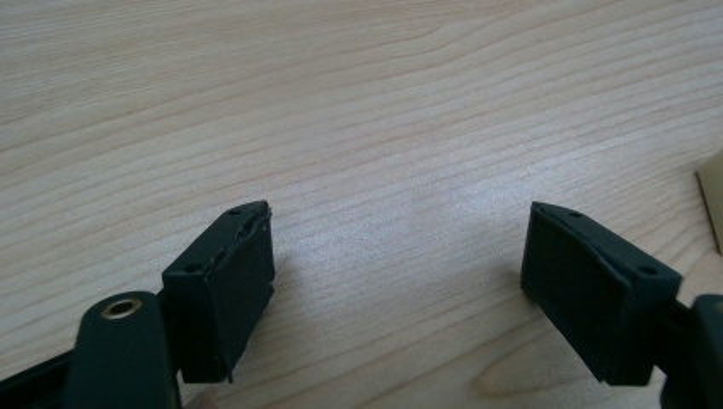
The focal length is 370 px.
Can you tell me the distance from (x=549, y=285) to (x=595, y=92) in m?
0.097

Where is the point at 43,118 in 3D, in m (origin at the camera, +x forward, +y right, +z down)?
(0.134, -0.116, -0.032)

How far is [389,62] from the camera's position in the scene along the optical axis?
149mm

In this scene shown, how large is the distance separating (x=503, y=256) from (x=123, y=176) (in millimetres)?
124

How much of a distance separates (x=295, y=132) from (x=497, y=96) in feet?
0.251

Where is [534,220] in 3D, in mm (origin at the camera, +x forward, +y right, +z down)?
(86, 40, 4)

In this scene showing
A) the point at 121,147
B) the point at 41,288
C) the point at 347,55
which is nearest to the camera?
the point at 41,288

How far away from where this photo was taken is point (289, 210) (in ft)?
0.379

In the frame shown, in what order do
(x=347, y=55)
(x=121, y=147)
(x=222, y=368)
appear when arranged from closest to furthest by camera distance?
(x=222, y=368) → (x=121, y=147) → (x=347, y=55)

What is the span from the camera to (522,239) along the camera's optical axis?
0.363 ft

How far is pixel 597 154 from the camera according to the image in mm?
126

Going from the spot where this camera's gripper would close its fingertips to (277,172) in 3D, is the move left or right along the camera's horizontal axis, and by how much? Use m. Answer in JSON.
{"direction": "left", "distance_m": 0.037}

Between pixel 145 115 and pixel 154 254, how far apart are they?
0.188 feet

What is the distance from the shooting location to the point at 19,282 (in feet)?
0.342

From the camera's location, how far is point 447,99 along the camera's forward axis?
0.138 metres

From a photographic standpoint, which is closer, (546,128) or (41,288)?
(41,288)

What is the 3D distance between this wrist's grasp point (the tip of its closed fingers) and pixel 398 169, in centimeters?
2.1

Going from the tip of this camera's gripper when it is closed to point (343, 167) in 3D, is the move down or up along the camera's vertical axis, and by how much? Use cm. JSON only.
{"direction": "up", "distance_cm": 2.0}

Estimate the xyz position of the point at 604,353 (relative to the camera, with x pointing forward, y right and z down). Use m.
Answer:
(0.068, 0.045, 0.027)

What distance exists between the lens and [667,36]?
15.6 cm

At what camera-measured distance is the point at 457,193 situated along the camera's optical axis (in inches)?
4.66

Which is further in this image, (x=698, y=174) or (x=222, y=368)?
(x=698, y=174)

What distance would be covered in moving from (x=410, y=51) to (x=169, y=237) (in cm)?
11.4

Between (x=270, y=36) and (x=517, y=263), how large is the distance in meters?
0.132

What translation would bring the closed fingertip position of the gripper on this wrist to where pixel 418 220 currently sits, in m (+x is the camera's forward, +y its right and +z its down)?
(0.000, 0.008, -0.003)

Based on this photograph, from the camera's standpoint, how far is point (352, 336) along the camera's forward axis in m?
0.097

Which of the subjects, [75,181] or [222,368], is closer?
[222,368]
